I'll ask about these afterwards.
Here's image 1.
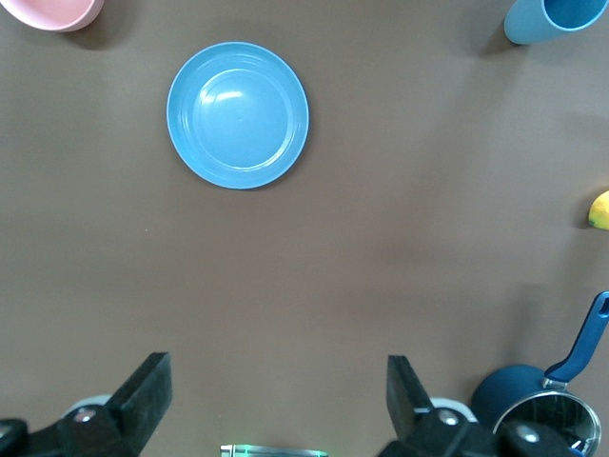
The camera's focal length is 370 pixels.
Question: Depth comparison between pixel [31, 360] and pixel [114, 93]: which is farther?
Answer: pixel [31, 360]

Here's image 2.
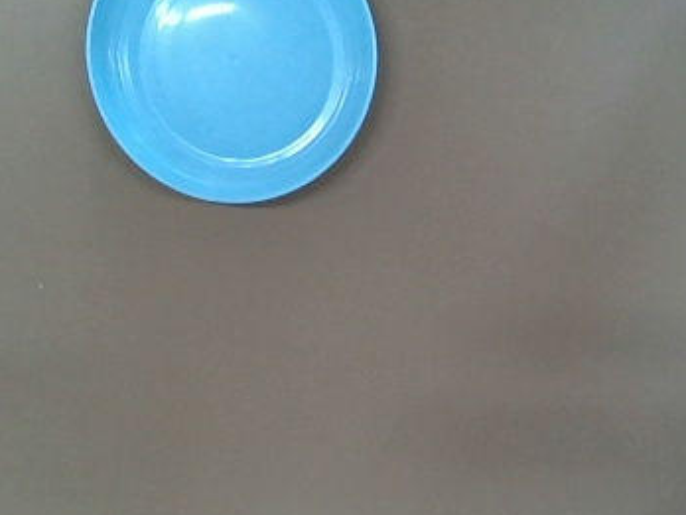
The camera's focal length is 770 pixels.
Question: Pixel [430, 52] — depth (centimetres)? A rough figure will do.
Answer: 55cm

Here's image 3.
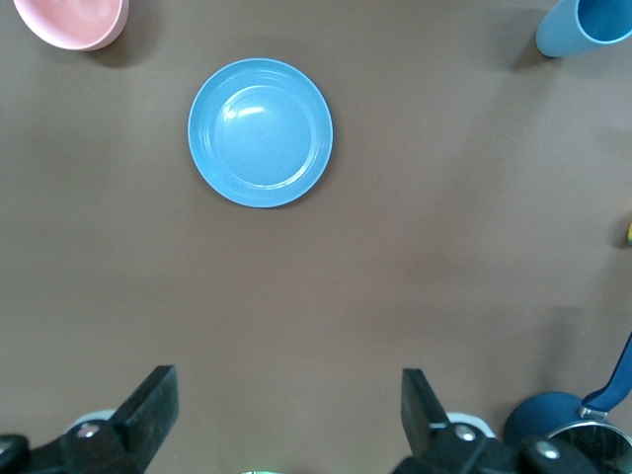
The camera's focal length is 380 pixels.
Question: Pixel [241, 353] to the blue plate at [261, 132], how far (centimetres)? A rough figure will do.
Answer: 34cm

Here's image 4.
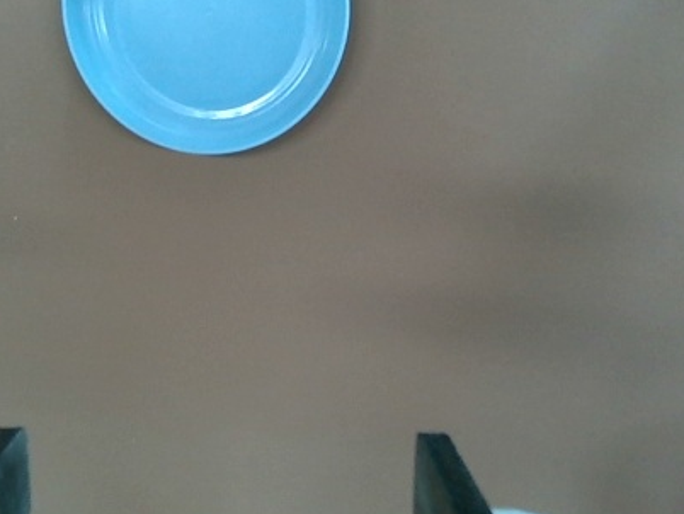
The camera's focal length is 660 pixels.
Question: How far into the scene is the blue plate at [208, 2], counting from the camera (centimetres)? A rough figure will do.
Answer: 45cm

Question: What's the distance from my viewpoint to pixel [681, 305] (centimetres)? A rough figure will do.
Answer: 55cm

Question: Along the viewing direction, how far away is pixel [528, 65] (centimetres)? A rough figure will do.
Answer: 48cm

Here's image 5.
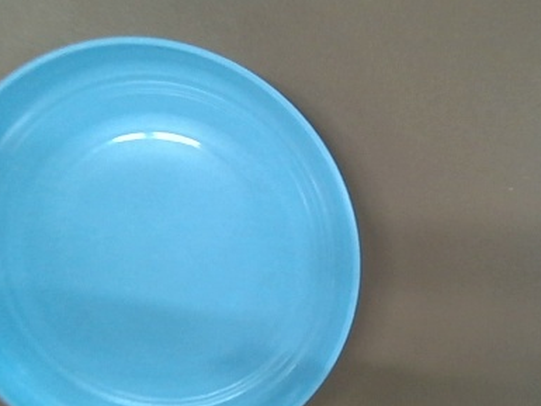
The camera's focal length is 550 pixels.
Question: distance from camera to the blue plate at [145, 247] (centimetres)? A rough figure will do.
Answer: 27cm

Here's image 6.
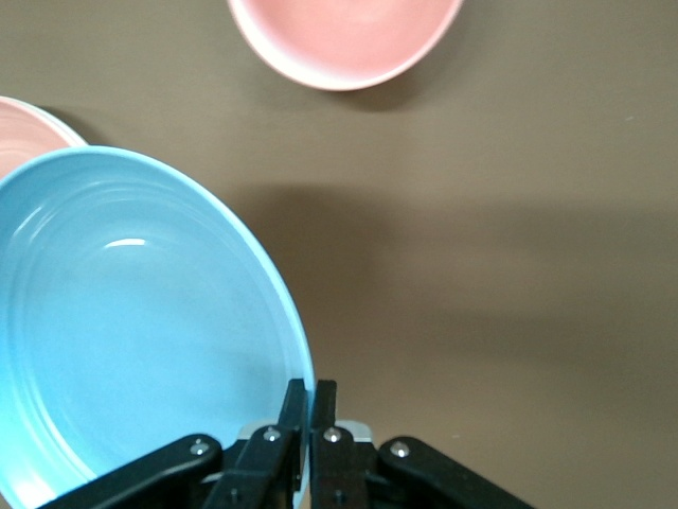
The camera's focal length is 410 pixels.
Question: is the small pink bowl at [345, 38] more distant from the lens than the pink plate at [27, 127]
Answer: no

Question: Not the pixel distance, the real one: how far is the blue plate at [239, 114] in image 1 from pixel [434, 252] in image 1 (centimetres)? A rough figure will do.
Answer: 37cm

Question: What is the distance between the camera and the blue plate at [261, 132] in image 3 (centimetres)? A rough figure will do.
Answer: 54cm

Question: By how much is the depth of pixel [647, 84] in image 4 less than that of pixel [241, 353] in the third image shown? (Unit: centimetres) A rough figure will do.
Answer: 12cm

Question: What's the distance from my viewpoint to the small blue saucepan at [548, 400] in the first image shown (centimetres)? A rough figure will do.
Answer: 56cm

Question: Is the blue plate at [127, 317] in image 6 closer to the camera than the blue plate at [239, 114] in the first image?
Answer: yes

